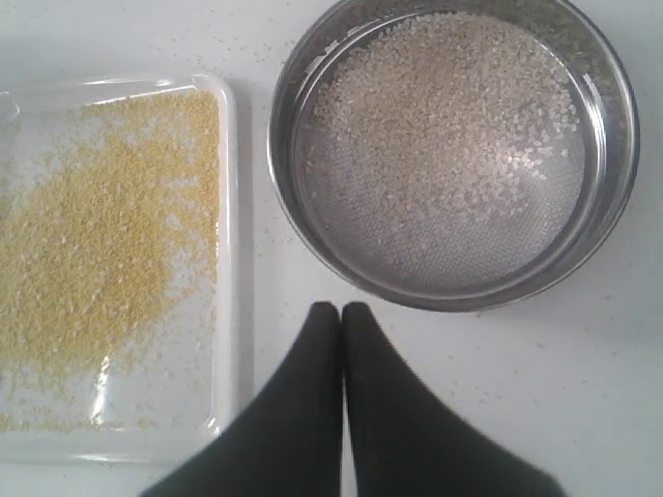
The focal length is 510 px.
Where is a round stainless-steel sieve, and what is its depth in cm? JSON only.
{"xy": [436, 263], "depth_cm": 31.8}
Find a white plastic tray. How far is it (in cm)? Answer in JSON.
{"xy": [176, 401], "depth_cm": 31.7}
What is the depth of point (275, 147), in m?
0.302
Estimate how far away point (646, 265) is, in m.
0.312
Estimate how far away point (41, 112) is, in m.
0.365
